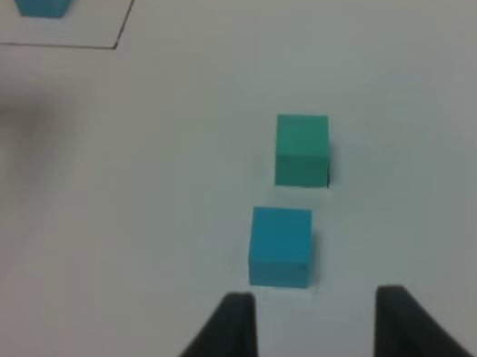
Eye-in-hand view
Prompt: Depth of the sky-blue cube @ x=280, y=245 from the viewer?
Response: 36.5 cm.

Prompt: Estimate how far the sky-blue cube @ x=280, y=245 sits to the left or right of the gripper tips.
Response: Left by 0.4 cm.

